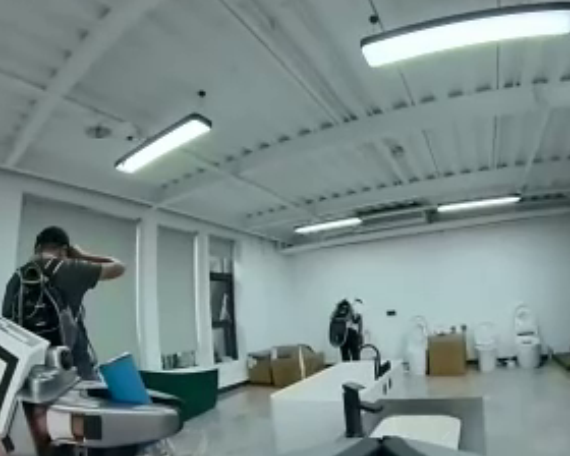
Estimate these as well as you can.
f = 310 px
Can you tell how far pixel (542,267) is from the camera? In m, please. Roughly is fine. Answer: Somewhere near 3.69 m.
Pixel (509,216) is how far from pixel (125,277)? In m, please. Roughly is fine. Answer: About 5.73 m apart.
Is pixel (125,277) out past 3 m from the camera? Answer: Yep.
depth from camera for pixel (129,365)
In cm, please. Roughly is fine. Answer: About 24 cm from the camera.
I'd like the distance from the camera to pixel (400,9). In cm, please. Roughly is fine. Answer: That's 167 cm.
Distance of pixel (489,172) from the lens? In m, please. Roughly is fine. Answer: 3.57 m or so.
